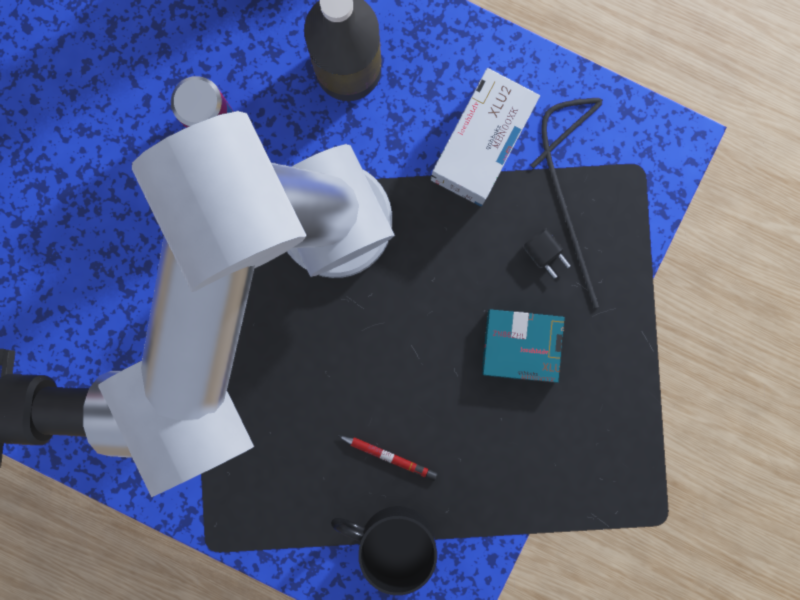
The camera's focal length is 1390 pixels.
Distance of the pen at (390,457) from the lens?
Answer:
From the lens, the pen at (390,457) is about 1.55m away.
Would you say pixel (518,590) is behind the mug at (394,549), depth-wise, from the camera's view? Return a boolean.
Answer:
True
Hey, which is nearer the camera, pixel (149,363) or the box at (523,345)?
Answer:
For pixel (149,363) versus the box at (523,345), closer to the camera is pixel (149,363).
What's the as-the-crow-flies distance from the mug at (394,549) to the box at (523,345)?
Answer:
The distance of the mug at (394,549) from the box at (523,345) is about 0.27m.
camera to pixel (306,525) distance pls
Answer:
The range from the camera to pixel (306,525) is 1.56m.
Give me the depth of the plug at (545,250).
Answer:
The distance from the camera to the plug at (545,250) is 1.54m.
